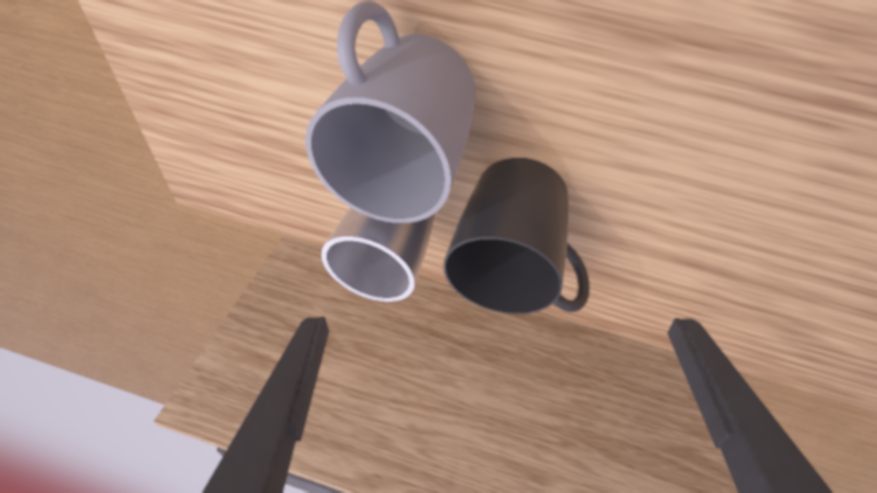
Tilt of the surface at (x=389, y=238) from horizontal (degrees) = 90
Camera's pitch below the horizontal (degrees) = 39
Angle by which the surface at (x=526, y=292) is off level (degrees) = 89
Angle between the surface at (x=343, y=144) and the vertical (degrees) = 3
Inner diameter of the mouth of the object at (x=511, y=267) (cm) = 8.1
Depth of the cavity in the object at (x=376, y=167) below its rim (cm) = 8.9
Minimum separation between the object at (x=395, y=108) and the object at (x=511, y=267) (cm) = 2.9
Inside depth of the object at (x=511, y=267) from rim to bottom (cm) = 8.7
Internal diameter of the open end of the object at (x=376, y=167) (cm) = 8.4
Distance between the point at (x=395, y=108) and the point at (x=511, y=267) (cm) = 18.5
